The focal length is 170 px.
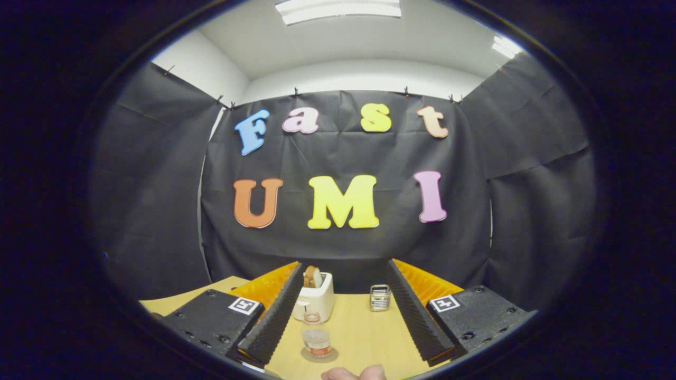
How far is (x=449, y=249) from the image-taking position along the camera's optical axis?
714mm

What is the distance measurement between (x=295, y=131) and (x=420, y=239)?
3.262 ft

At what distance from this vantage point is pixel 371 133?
36.16 inches

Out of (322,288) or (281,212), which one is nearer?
(322,288)

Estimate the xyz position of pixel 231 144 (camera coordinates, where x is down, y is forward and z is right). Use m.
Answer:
(-0.441, 1.040, -0.830)

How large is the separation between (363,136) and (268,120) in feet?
2.350

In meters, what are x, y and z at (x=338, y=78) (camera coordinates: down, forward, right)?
(-1.546, 1.530, -0.051)

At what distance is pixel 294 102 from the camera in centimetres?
108.4

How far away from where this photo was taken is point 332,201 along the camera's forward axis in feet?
2.722

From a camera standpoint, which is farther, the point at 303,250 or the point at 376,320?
the point at 303,250

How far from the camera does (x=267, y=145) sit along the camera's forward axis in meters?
0.989

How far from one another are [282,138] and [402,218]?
0.874 metres

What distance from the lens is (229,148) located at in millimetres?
1032

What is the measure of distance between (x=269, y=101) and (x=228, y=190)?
878mm

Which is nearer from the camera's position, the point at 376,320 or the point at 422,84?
the point at 376,320

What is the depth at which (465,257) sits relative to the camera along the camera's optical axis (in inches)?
27.08

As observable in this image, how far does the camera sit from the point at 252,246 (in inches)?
32.06
